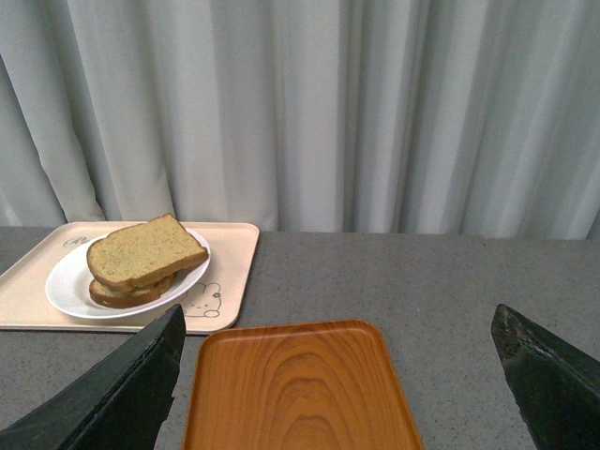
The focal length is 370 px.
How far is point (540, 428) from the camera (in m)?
0.083
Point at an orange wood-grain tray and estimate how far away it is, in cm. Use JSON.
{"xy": [315, 384], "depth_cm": 40.1}
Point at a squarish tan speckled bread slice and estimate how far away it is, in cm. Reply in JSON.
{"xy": [136, 255], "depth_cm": 49.0}
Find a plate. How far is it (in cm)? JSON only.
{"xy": [69, 278], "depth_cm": 55.1}
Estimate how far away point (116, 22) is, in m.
0.513
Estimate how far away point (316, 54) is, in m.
0.544
